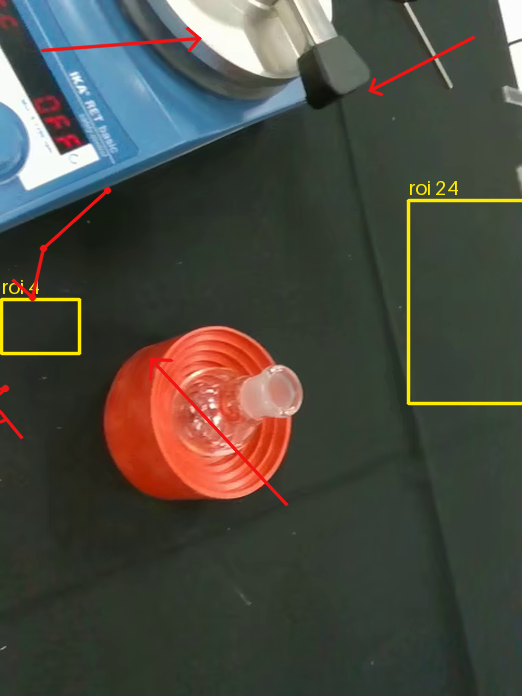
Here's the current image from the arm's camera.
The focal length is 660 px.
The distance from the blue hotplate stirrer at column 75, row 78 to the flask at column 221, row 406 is 18 centimeters.
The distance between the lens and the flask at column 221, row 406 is 35 centimeters.
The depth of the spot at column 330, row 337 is 50 centimeters.
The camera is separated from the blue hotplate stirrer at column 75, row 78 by 33 centimeters.
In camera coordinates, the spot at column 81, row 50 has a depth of 34 centimeters.
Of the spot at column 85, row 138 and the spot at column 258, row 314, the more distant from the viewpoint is the spot at column 258, row 314.
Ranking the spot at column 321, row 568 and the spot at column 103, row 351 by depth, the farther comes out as the spot at column 321, row 568.
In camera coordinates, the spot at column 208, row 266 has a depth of 43 centimeters.
